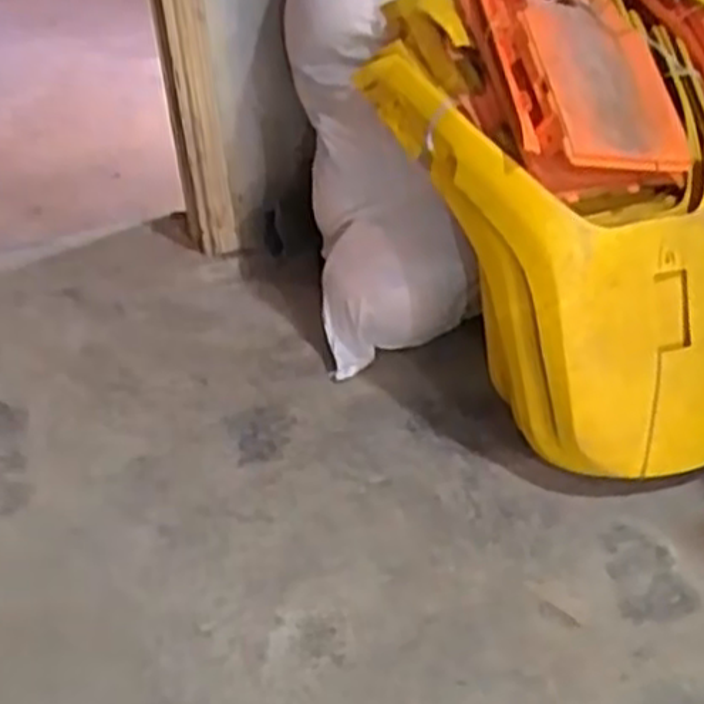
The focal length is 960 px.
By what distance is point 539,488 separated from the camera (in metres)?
1.38

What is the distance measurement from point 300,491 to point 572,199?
565 mm

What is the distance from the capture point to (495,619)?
45.33 inches

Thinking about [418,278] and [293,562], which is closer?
[293,562]

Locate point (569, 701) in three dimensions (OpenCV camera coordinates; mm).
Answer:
(243, 391, 1048)

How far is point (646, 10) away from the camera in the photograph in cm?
161.2

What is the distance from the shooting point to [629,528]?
127.9cm

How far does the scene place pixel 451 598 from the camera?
1.18 meters

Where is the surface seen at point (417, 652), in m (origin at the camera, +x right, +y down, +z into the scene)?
(0.077, 0.352, 1.112)

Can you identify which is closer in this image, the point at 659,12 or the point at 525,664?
the point at 525,664

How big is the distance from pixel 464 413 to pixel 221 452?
0.40m

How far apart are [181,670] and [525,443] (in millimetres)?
635

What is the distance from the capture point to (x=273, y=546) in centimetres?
129.2

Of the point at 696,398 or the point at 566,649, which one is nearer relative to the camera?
the point at 566,649

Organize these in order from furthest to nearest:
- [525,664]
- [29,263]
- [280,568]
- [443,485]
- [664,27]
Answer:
[29,263]
[664,27]
[443,485]
[280,568]
[525,664]

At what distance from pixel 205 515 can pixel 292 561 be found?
155 millimetres

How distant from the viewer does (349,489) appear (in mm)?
1392

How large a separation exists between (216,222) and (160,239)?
0.13 meters

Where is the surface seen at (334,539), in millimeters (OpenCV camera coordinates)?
(-22, 256, 1305)

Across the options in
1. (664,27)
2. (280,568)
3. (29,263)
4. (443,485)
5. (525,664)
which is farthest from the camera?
(29,263)

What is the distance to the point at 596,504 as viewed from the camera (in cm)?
132.5

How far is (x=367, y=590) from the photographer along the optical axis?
1.20 m

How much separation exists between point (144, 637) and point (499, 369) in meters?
0.66
